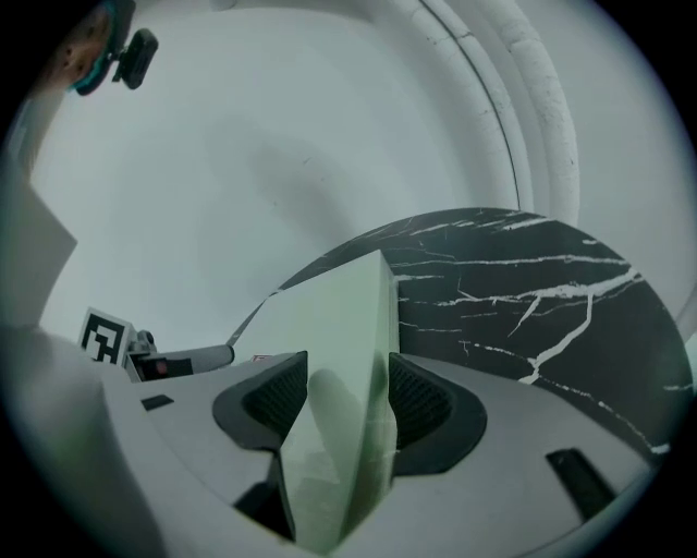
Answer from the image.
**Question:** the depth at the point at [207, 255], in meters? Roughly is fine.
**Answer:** 0.44 meters

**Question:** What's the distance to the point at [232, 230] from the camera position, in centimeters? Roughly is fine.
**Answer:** 45 centimeters

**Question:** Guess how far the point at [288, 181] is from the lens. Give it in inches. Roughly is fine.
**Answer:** 18 inches

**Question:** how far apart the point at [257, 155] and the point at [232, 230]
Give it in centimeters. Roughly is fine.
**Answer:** 25 centimeters

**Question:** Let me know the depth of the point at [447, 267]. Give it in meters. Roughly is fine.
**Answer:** 0.19 meters

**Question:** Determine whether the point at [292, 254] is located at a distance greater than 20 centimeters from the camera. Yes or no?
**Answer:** yes

